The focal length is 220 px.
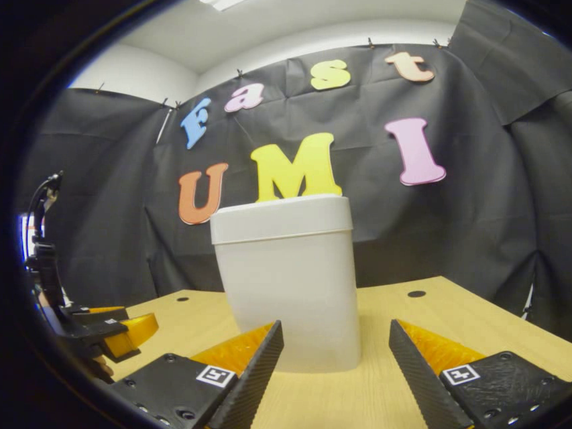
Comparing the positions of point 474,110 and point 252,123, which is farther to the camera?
point 252,123

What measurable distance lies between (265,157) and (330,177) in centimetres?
28.8

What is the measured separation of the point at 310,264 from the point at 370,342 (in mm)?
250

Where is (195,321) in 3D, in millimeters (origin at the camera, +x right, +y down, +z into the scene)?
(-295, 346, 534)

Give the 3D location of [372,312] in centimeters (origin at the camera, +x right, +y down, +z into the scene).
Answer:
(20.8, 28.1, 45.7)

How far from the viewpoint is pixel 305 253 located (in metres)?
0.243

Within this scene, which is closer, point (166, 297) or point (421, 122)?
point (421, 122)

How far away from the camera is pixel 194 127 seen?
42.60 inches

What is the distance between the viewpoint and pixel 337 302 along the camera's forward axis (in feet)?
0.776

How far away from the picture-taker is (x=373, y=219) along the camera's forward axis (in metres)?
0.667

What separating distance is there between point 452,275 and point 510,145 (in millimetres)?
640

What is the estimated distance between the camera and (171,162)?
1090 mm

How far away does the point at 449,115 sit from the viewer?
561 millimetres

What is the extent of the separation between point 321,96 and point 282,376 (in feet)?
3.442

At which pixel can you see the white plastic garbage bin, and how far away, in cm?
(288,284), 24.9 cm

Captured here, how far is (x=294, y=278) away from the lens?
247 millimetres

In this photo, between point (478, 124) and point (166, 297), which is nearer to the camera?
point (478, 124)

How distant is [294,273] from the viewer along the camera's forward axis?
0.247m
